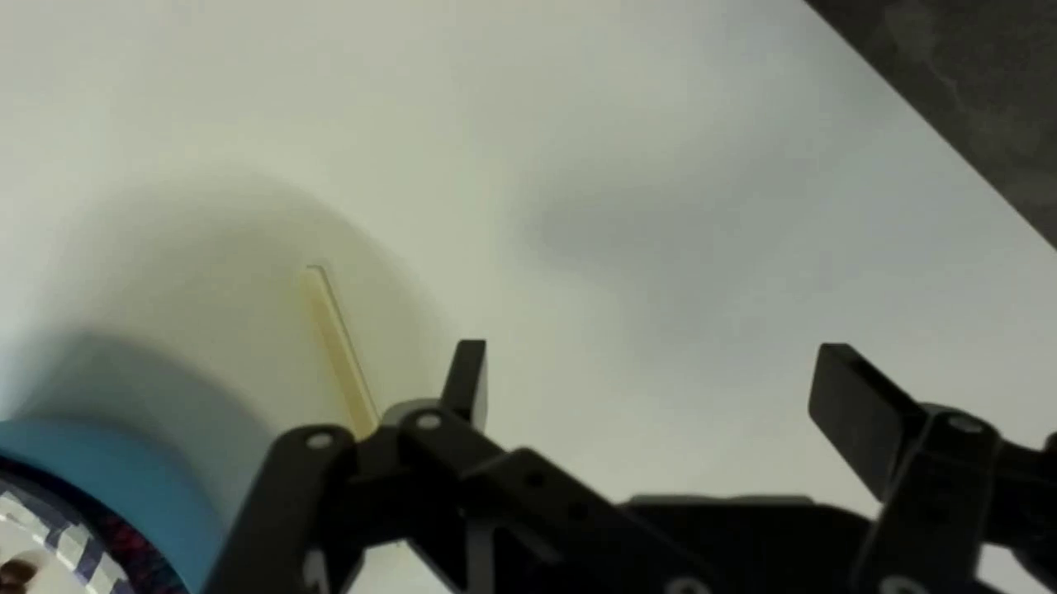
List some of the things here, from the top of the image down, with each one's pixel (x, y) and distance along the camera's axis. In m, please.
1. wooden stick: [332, 330]; 0.260 m
2. blue bowl: [139, 480]; 0.249 m

